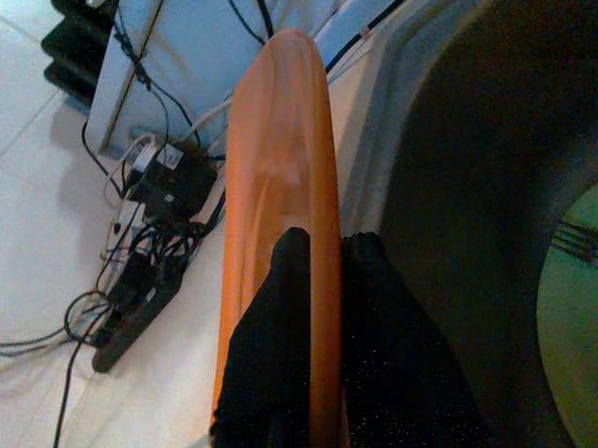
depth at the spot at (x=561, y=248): 28.9 cm
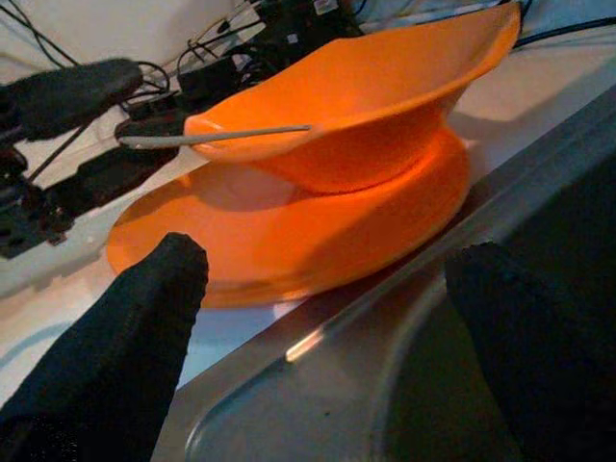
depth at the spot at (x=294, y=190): 26.2 cm
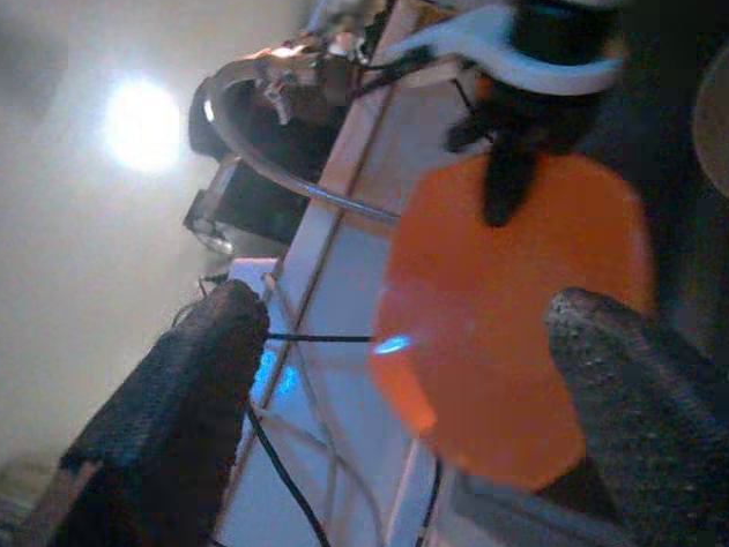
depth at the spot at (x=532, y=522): 28.6 cm
